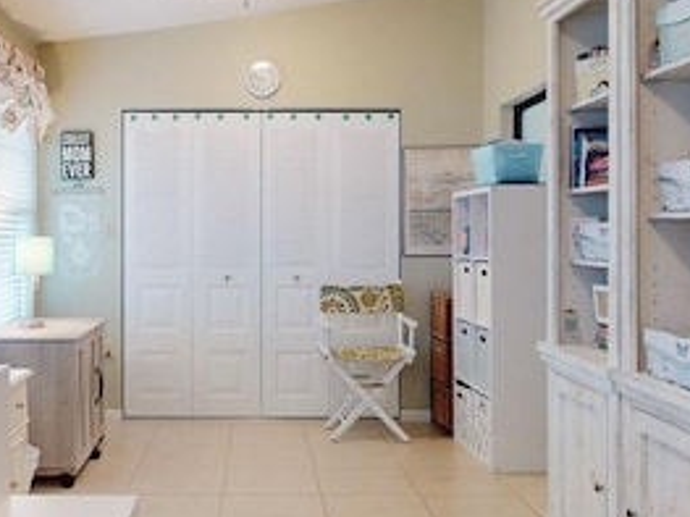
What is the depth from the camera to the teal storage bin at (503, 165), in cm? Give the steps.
Opposite edges: (471, 161), (543, 161)
Physical span across the line of sight ≈ 39.0 cm
Apparent span = 543 − 471 = 72 px
Focal length ≈ 790 px
Distance from the camera = focal length × physical span / apparent span = 790 × 39.0 / 72 = 427.9 cm
